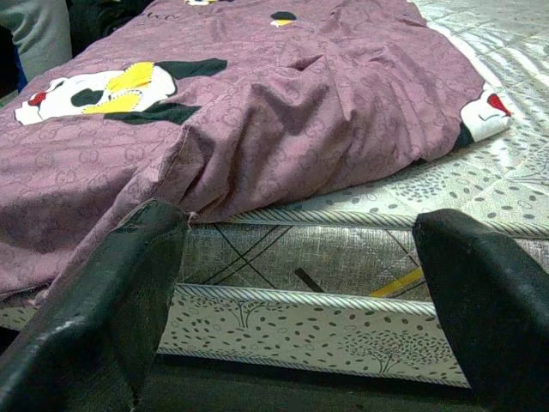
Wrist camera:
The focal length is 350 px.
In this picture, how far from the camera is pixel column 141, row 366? ~7.1 centimetres.
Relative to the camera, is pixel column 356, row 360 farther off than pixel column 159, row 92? No.
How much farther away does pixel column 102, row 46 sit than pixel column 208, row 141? ~39.5 centimetres.
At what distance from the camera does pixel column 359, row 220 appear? ~29.0 centimetres.
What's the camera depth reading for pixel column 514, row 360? ~6.2 centimetres.
